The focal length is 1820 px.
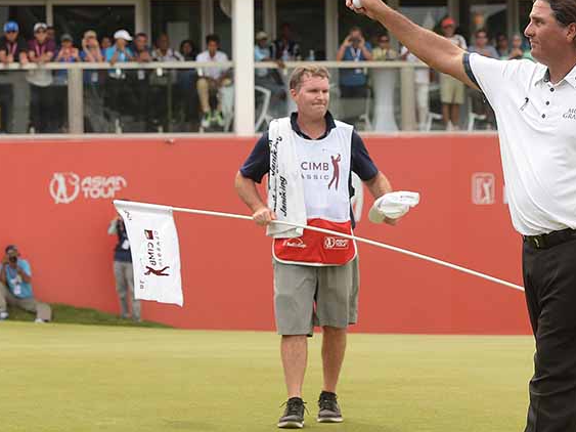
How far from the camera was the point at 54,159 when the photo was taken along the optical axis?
28.8 m

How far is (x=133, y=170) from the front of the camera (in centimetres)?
2898

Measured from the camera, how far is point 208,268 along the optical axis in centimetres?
2911

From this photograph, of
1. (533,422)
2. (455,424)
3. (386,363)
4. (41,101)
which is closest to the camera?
(533,422)

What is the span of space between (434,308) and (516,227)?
72.6ft

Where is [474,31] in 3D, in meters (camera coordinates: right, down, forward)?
(3.45, -3.42, 33.56)

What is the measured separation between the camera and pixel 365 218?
28582 mm

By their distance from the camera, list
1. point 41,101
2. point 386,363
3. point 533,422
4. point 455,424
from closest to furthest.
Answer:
1. point 533,422
2. point 455,424
3. point 386,363
4. point 41,101

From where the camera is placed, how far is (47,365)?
51.4ft

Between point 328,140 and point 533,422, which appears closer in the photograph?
point 533,422

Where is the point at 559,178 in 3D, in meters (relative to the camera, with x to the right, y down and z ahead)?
(1.09, -0.15, 7.29)

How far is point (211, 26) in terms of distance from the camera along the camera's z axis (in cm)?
3271

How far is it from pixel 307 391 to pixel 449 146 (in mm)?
16548

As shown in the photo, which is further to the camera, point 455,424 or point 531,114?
point 455,424

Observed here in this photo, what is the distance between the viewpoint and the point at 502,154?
304 inches

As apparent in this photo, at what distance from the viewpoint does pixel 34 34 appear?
3096 centimetres

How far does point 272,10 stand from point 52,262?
23.5 ft

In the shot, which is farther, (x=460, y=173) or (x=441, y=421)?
(x=460, y=173)

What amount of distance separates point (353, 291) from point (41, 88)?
18026mm

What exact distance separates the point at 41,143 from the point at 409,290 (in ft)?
20.9

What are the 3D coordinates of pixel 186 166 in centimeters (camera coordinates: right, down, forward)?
(-162, -80, 2911)

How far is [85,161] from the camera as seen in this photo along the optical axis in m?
28.9

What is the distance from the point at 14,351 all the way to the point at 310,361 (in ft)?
10.3
